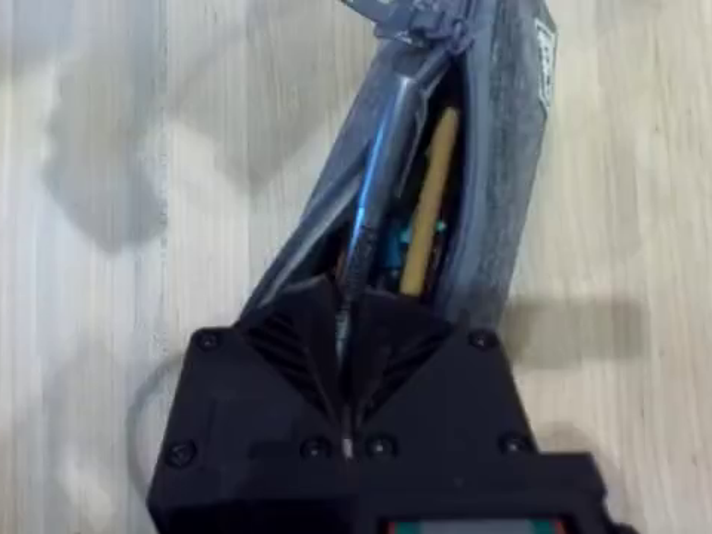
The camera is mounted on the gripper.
From the lens, the pen at <371, 193> is about 7.3 in away.
From the lens, the bag at <499, 177> is about 8.1 in away.
As the crow flies, the point at <63, 297> to the bag at <499, 177> is 9.4 in.
